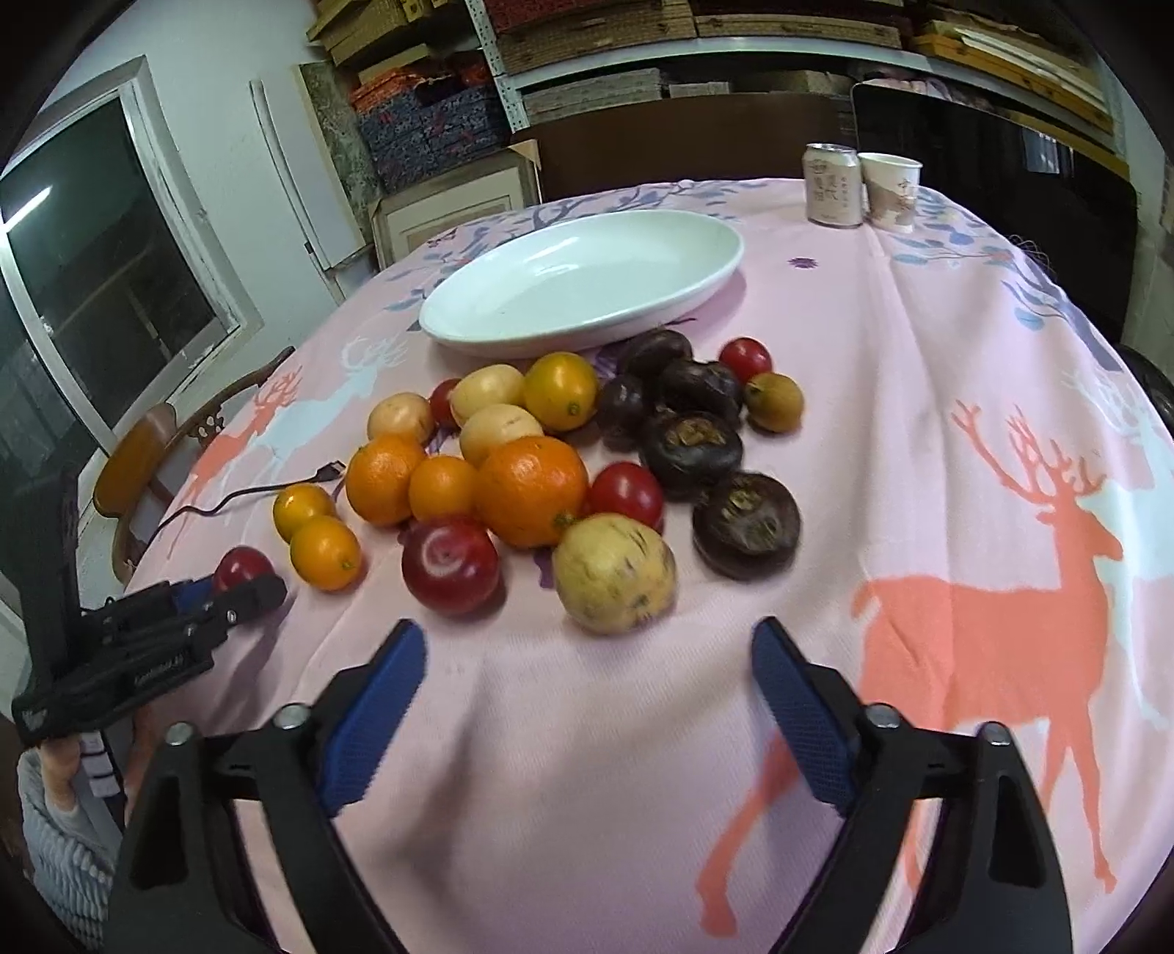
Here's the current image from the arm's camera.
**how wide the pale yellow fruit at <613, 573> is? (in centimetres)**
3.8 centimetres.

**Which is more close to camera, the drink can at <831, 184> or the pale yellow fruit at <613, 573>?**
The pale yellow fruit.

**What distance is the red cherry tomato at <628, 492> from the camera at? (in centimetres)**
16.8 centimetres.

